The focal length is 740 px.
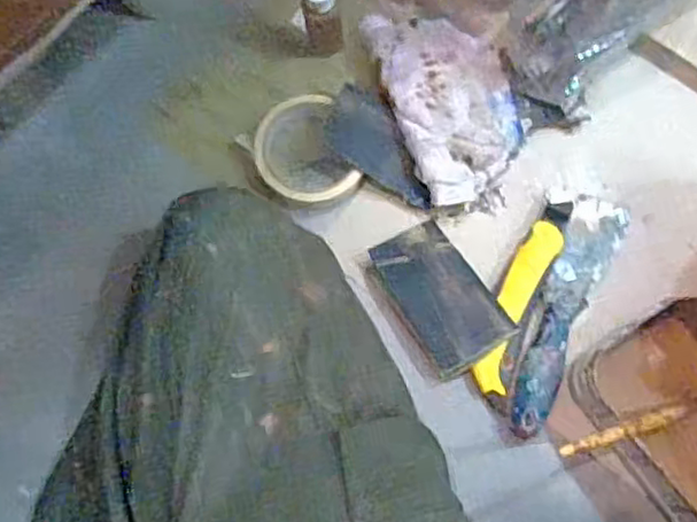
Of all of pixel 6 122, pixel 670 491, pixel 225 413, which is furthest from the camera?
pixel 6 122

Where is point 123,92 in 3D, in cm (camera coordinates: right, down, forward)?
(-20.2, -15.2, 66.2)

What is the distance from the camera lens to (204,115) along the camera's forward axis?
2.237ft

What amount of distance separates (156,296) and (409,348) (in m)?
0.212

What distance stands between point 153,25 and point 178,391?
352 millimetres

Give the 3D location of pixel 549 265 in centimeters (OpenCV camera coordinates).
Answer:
(16.5, 0.4, 60.8)

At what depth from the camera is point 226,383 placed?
46.0 cm

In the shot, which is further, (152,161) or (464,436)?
(152,161)

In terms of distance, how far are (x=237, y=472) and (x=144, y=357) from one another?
102 mm

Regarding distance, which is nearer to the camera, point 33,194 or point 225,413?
point 225,413

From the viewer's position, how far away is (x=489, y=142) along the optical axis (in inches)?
24.70

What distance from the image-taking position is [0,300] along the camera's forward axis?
2.152 ft

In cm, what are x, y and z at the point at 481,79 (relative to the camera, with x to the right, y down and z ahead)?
(11.6, -15.9, 64.2)

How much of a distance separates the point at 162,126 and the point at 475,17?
30.8 centimetres

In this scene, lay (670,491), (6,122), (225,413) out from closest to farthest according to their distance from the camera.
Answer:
(225,413), (670,491), (6,122)

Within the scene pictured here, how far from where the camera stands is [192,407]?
46.3 cm

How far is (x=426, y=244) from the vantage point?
0.614m

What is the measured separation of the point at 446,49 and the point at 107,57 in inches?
11.80

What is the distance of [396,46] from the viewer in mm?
639

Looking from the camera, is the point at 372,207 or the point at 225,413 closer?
the point at 225,413

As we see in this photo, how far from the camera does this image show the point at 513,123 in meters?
0.644

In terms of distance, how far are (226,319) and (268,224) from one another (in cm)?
7.7

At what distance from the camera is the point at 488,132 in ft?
2.061
